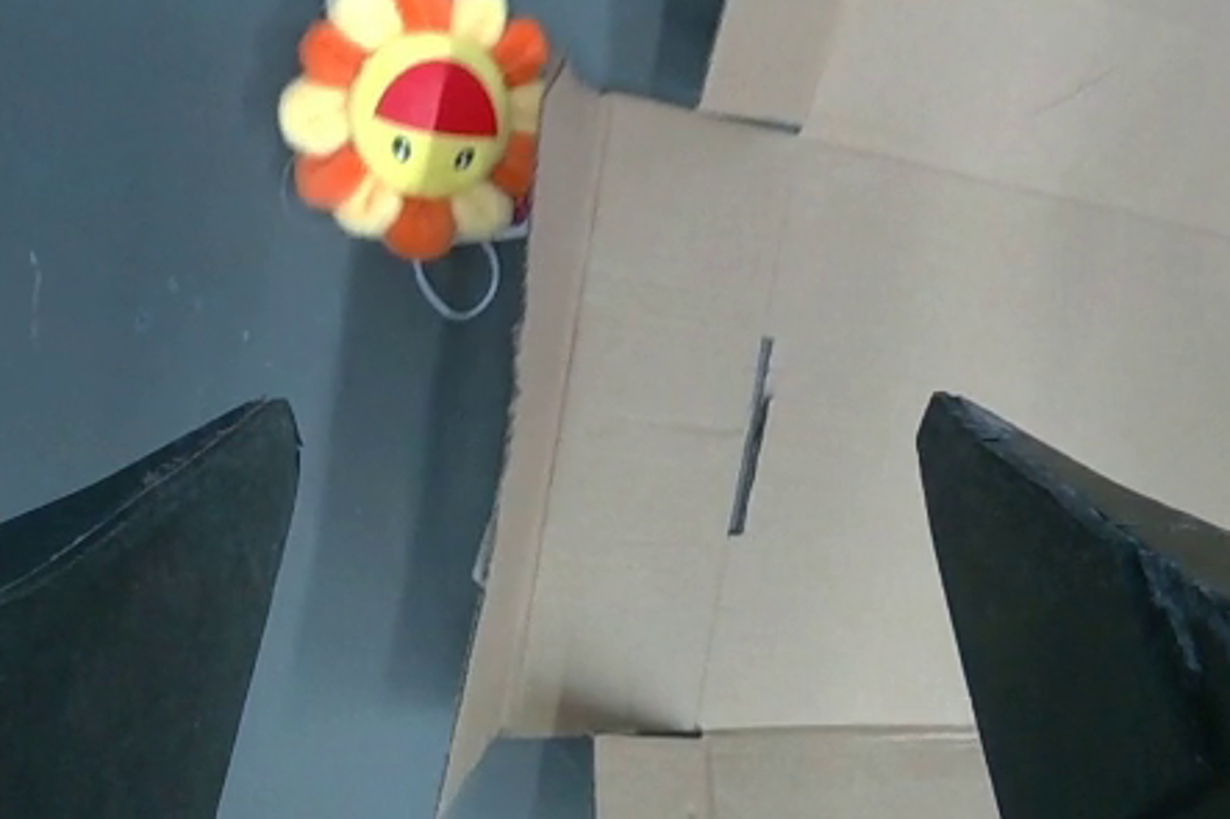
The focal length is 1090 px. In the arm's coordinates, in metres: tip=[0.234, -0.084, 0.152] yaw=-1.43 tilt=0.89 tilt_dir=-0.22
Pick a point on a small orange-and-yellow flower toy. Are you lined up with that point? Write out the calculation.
Small orange-and-yellow flower toy: at (412, 104)
Going straight down, the gripper lands at: (394, 333)
Offset right in the image ≈ 0.000 m
Offset up in the image ≈ 0.057 m
Image right, in the arm's axes = (cos(yaw), sin(yaw)) = (cos(-1.43), sin(-1.43)) = (0.140, -0.990)
Image up, in the arm's axes = (-sin(yaw), cos(yaw)) = (0.990, 0.140)
Move = offset right * image right + offset up * image up = 0.000 * (0.140, -0.990) + 0.057 * (0.990, 0.140) = (0.056, 0.008) m
Target = tip + move = (0.234, -0.084) + (0.056, 0.008) = (0.290, -0.076) m
Distance to move = sqrt(0.056^2 + 0.008^2) = 0.057 m
Lined up (within 0.02 m)? 0.057 >= 0.02, so no
